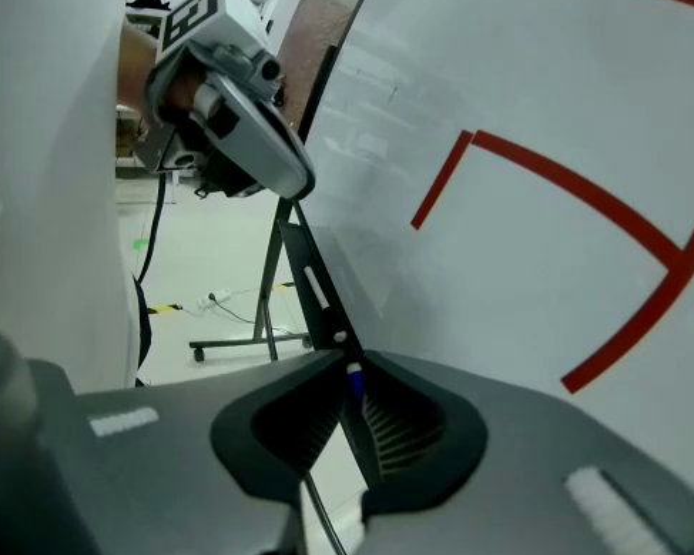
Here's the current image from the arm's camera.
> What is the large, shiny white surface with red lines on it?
A whiteboard
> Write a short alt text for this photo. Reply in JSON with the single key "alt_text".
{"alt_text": "A gripper's view along a whiteboard marked with red lines, with another hand-held device near the board's edge"}
> How big is the depth gap between point column 498, row 343 and point column 546, row 256, in millimeters? Reply in plain English.
Something like 25 millimeters.
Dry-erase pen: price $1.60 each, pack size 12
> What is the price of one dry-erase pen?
One dry-erase pen costs $1.60.
> How far away from the viewer does the tray at column 301, row 271 sit, in millimeters? Reply in plain English.
288 millimeters or so.
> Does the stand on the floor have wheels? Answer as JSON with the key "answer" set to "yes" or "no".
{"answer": "yes"}
> does point column 252, row 338 exceed 2000 millimeters in distance from the camera
Write 1 for yes and 0 for no.
0
